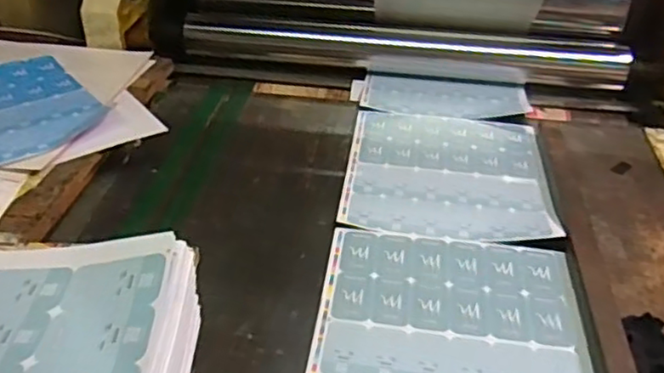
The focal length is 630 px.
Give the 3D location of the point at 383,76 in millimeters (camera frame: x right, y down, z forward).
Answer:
(121, -262, 1493)

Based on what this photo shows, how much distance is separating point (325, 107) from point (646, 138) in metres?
0.67

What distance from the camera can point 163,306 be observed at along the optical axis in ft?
1.79

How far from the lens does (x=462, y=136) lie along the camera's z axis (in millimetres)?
1280

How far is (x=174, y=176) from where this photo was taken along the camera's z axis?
113.5 cm

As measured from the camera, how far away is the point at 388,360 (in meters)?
0.81

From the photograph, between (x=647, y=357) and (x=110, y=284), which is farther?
(x=647, y=357)

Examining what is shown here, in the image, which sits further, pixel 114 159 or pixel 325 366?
pixel 114 159

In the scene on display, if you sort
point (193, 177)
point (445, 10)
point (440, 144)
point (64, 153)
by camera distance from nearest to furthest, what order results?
point (64, 153), point (193, 177), point (440, 144), point (445, 10)

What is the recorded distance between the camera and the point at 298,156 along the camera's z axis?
1.20 metres

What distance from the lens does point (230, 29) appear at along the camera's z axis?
1.47 meters

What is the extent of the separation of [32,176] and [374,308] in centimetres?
56.1

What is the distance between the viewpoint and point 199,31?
1.45 m

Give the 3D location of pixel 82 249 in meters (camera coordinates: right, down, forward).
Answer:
(-0.241, 0.060, 0.601)

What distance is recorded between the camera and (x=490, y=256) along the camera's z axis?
98.3 centimetres

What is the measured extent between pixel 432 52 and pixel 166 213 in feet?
2.61

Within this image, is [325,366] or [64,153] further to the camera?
[64,153]

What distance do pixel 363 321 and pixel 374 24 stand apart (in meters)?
0.82

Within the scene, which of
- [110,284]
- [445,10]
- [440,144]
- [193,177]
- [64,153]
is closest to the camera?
[110,284]

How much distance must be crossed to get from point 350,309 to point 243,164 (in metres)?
0.40

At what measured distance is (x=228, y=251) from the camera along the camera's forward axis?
0.99 m

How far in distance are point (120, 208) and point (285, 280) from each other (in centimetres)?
32.8

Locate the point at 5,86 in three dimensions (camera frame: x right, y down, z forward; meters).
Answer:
(-0.638, -0.196, 1.211)
